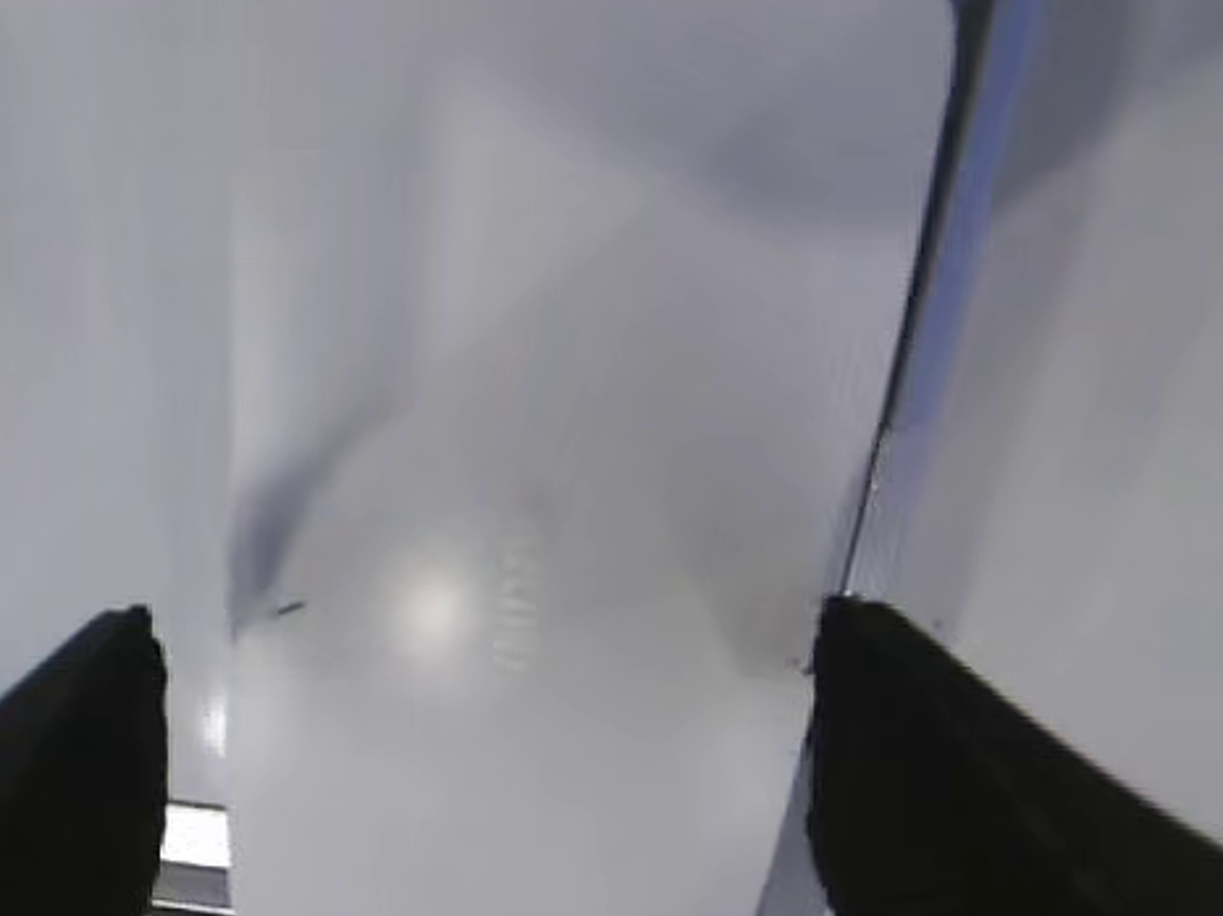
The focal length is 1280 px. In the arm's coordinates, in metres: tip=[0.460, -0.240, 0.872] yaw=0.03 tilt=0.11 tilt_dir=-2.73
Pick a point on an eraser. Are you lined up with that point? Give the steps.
Eraser: at (570, 311)
Where the gripper would land: (491, 616)
Offset right in the image ≈ 0.007 m
Offset up in the image ≈ 0.033 m
Image right, in the arm's axes = (cos(yaw), sin(yaw)) = (cos(0.03), sin(0.03)) = (1.000, 0.030)
Image up, in the arm's axes = (-sin(yaw), cos(yaw)) = (-0.030, 1.000)
Move = offset right × image right + offset up × image up = 0.007 × (1.000, 0.030) + 0.033 × (-0.030, 1.000) = (0.006, 0.033) m
Target = tip + move = (0.460, -0.240) + (0.006, 0.033) = (0.466, -0.207) m
Length of the move = √(0.006² + 0.033²) = 0.034 m
Lined up (within 0.02 m)? 0.034 ≥ 0.02, so no
